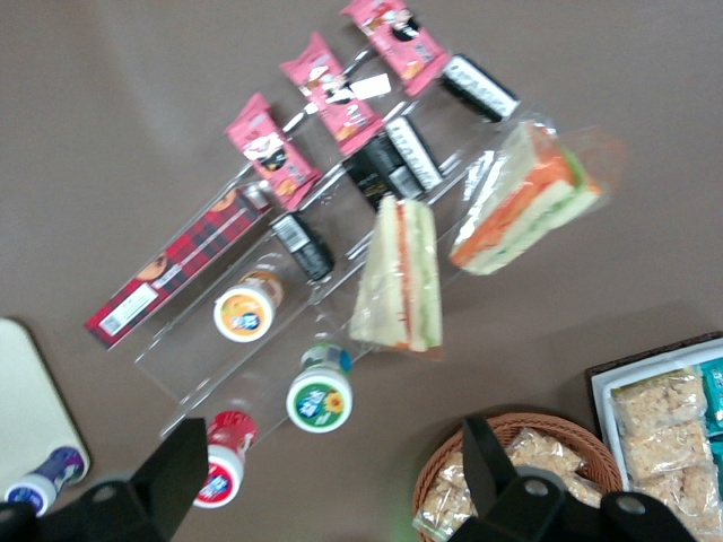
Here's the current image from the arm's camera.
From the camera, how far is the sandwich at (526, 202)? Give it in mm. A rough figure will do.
338 millimeters.
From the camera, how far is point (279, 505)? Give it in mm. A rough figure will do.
665 millimeters.
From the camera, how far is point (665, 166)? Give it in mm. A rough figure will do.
558 millimeters.
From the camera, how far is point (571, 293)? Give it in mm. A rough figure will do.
595 millimeters.
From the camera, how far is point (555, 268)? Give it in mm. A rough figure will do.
587 millimeters.
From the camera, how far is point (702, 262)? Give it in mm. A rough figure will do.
586 millimeters.
